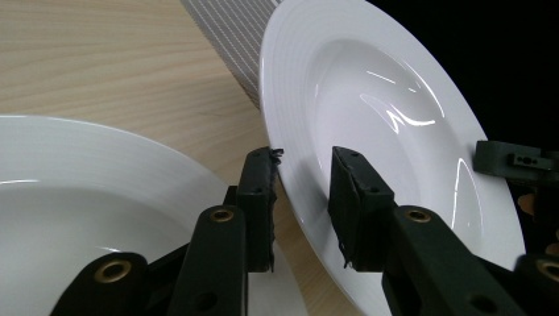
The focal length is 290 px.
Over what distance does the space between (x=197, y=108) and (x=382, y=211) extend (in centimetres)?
18.6

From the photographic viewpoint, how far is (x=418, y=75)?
0.686 ft

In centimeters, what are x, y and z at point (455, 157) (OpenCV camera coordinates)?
(12.9, -0.1, 20.9)

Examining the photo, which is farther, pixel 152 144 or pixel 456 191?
pixel 456 191

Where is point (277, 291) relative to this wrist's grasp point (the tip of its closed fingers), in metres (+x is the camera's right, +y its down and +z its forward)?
(-0.011, 0.060, 0.031)

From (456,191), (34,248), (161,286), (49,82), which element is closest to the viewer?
(161,286)

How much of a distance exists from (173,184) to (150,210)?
1.6cm

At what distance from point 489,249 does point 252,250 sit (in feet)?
0.609

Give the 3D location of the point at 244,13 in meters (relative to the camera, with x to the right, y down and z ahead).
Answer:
(-0.042, -0.173, 0.340)

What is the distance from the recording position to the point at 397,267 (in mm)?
69

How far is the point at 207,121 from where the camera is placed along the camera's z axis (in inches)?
8.92

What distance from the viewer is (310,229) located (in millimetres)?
92

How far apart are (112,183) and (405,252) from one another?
0.125m

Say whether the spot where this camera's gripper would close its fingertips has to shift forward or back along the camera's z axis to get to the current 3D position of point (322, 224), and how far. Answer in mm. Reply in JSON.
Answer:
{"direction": "back", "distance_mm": 17}

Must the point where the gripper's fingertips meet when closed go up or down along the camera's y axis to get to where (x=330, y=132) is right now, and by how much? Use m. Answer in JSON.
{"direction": "up", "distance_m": 0.023}

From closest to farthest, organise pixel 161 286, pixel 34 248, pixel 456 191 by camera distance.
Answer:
pixel 161 286
pixel 34 248
pixel 456 191

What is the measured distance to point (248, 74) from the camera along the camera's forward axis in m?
0.283

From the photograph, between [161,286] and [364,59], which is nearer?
[161,286]

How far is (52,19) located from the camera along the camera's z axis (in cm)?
20.1

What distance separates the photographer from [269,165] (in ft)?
0.305

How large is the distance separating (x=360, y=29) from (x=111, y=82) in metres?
0.175

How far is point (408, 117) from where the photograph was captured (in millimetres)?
212

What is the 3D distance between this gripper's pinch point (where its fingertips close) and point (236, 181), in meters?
0.107

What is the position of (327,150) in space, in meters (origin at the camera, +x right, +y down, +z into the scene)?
(0.028, -0.004, 0.165)

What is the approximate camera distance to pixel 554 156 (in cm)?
19.9

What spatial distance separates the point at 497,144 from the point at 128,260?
23.3 cm

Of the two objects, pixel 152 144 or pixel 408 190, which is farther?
pixel 408 190
